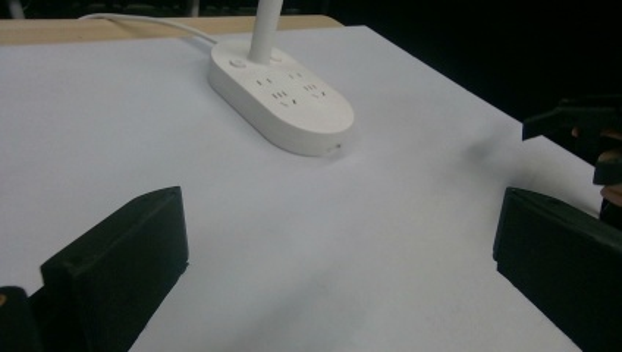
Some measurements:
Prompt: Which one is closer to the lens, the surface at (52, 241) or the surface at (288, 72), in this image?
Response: surface at (52, 241)

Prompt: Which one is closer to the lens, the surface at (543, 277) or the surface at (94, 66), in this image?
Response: surface at (543, 277)

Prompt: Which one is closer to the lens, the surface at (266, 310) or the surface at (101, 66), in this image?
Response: surface at (266, 310)

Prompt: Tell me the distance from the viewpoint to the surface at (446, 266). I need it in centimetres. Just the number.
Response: 26.2

